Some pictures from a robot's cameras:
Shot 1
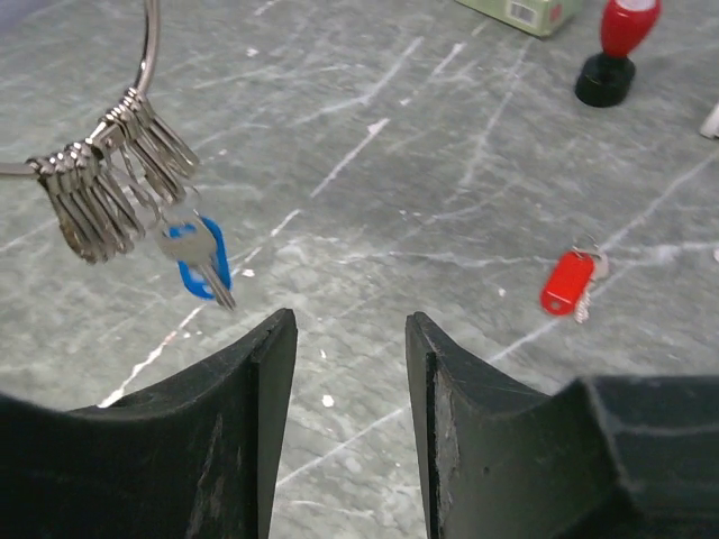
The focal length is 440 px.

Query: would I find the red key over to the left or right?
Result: Right.
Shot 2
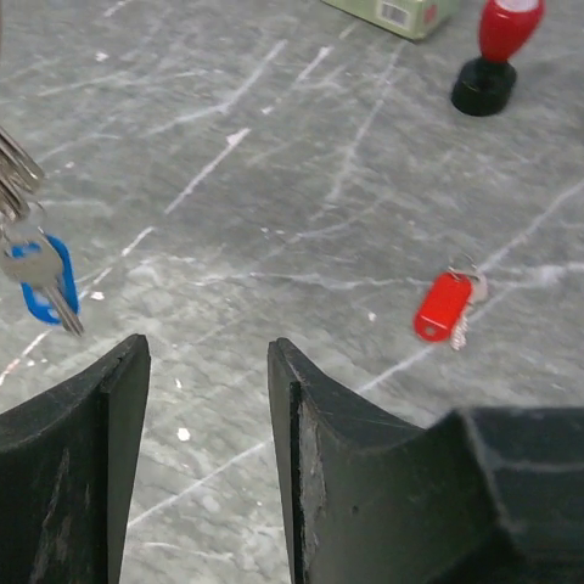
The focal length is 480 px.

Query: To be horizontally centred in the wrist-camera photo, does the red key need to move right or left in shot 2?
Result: Left.
